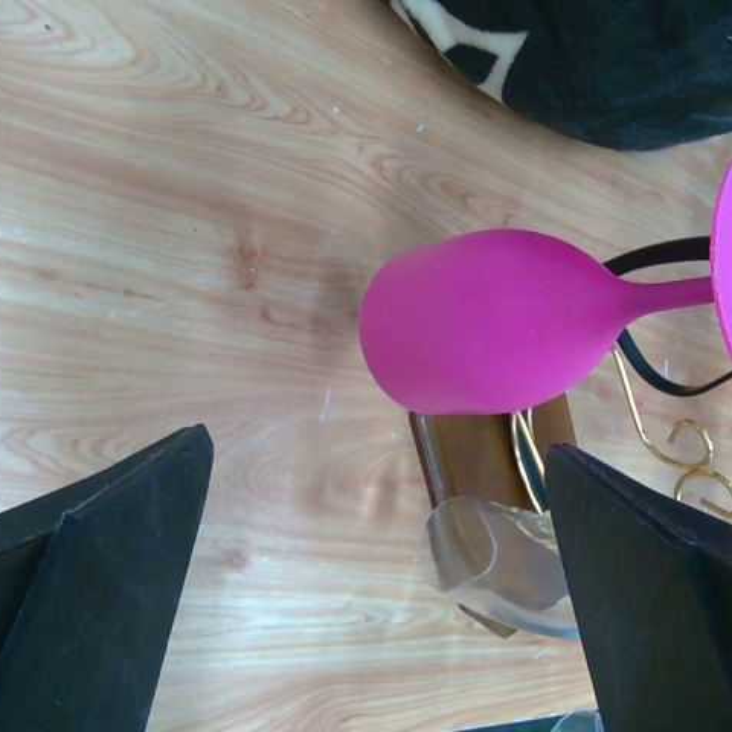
> What's the approach-axis offset to the black pillow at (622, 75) from the fingertips in cm? Number only.
24.9
> Horizontally speaking, is the black pillow right of the tool tip?
Yep
